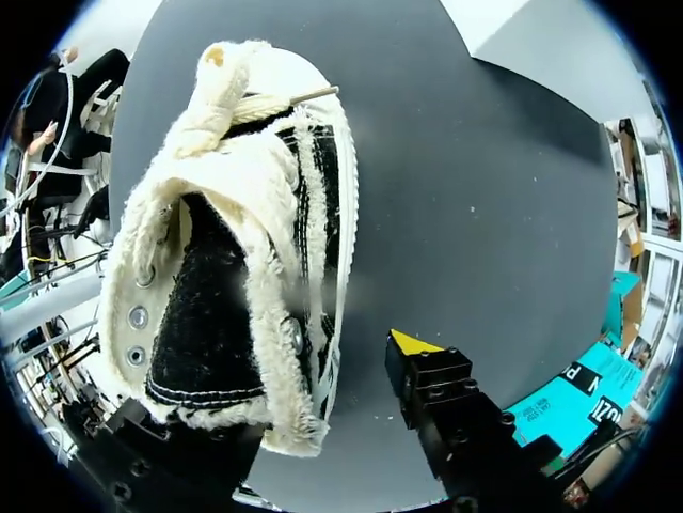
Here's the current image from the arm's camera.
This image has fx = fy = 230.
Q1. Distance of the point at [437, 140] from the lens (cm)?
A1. 12.8 cm

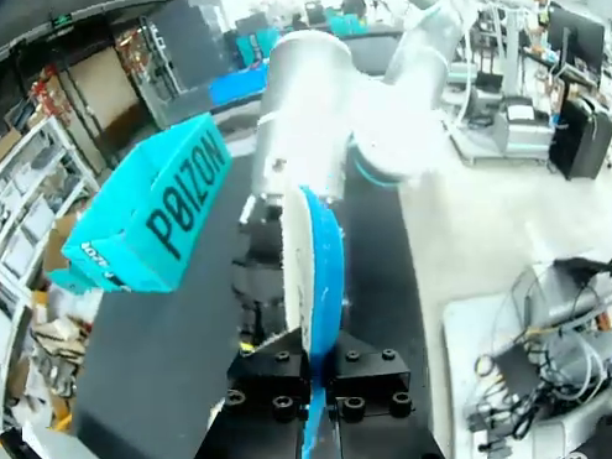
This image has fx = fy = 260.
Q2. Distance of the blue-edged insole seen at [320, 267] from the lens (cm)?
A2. 9.3 cm

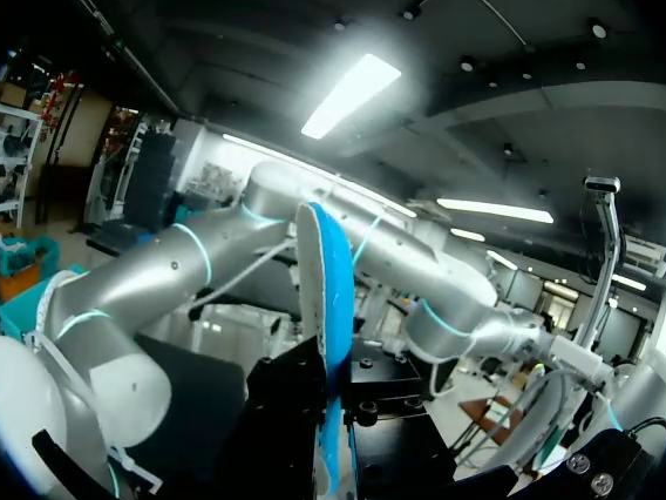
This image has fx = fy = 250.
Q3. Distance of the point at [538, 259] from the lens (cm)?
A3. 571.6 cm

